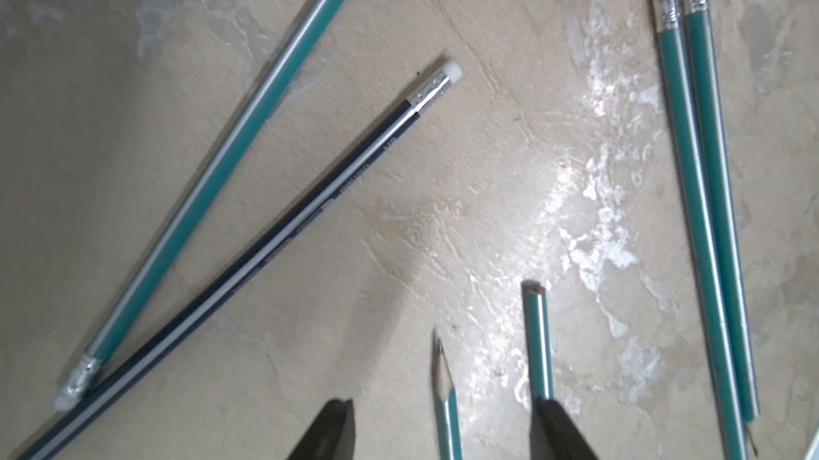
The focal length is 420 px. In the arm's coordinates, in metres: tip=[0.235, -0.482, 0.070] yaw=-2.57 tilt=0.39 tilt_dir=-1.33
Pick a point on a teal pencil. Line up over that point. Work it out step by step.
Teal pencil: pixel (442, 380)
Spot straight below the gripper: (432, 322)
Offset right in the image ~ 0.003 m
Offset up in the image ~ -0.020 m
Image right, in the arm's axes = (cos(yaw), sin(yaw)) = (cos(-2.57), sin(-2.57)) = (-0.841, -0.541)
Image up, in the arm's axes = (-sin(yaw), cos(yaw)) = (0.541, -0.841)
Move = offset right * image right + offset up * image up = 0.003 * (-0.841, -0.541) + (-0.020) * (0.541, -0.841) = (-0.013, 0.015) m
Target = tip + move = (0.235, -0.482) + (-0.013, 0.015) = (0.222, -0.467) m
Distance to move = sqrt((-0.013)**2 + 0.015**2) = 0.01985 m
Lined up already (within 0.02 m)? 0.01985 < 0.02, so yes
